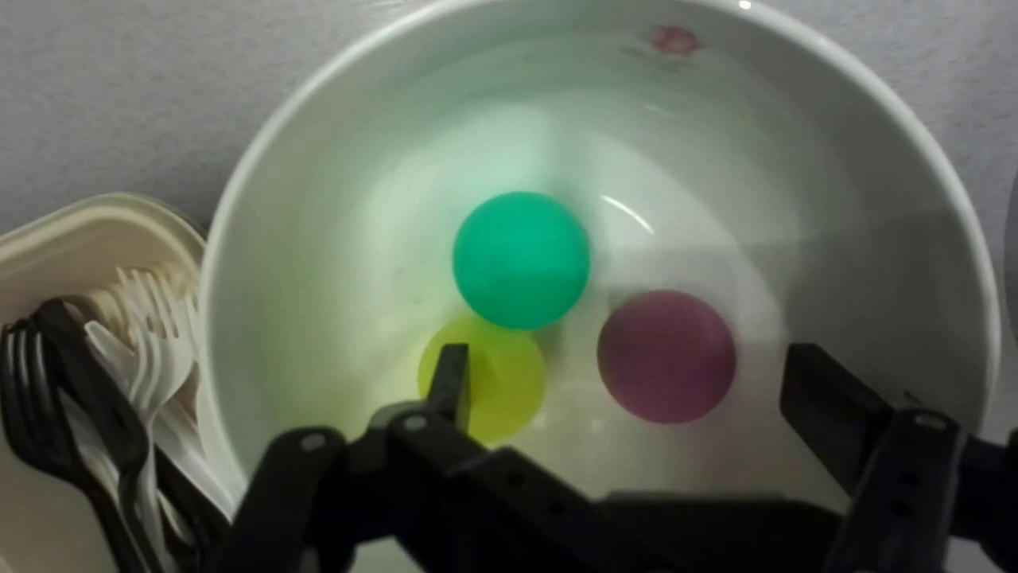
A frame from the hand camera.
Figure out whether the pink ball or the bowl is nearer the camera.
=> the bowl
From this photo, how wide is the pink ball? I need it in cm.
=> 4.4 centimeters
